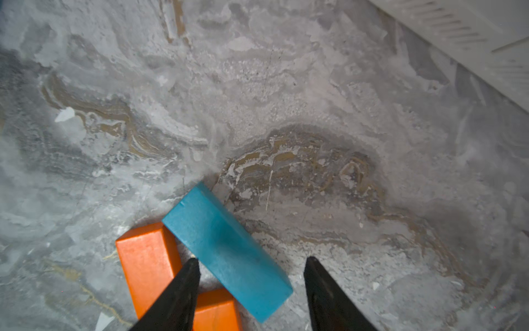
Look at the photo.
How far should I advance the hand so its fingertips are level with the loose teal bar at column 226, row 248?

~1.8 cm.

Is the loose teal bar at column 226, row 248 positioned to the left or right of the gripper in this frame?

Left.

